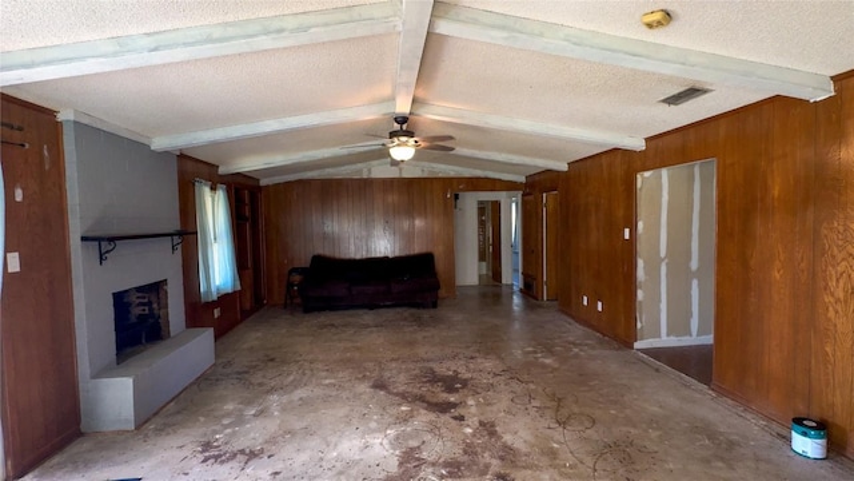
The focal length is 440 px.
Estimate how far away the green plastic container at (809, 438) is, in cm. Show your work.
Endpoints: (809, 417), (809, 458)
True size ≈ 23.5 cm
Apparent size = 458 − 417 = 41 px
Depth = focal length × true size ÷ apparent size = 440 × 23.5 ÷ 41 = 252.2 cm
